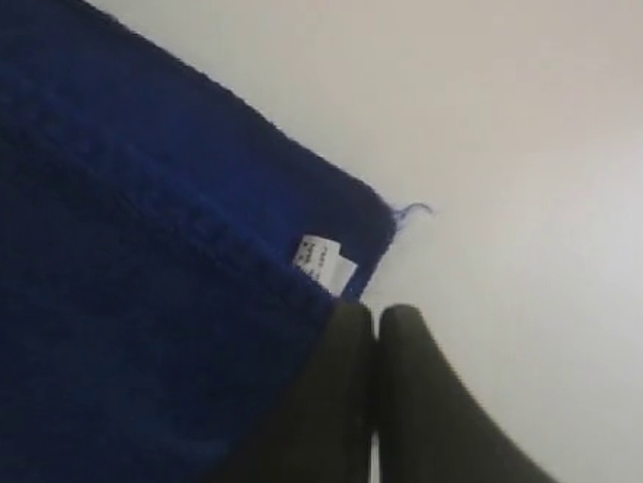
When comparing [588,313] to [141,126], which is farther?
[588,313]

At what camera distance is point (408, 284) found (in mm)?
248

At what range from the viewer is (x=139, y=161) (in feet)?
0.73

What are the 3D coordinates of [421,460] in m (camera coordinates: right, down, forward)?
(0.010, 0.022, 0.076)

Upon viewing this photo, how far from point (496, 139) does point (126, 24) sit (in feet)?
0.45

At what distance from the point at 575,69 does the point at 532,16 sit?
0.089ft

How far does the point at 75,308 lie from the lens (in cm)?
21.8

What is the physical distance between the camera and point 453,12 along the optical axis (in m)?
0.27

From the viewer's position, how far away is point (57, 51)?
8.85 inches

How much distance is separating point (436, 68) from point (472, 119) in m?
0.02

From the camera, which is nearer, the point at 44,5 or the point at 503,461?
the point at 503,461

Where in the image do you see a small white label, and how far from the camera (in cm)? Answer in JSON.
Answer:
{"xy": [325, 265], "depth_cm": 23.7}

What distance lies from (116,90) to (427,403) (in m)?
0.17

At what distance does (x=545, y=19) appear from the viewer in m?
0.28

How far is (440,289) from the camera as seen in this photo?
251mm

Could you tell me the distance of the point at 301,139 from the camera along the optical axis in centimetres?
24.4

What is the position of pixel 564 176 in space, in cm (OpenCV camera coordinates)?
(9.3, -2.5, 27.1)

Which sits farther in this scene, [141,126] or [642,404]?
[642,404]
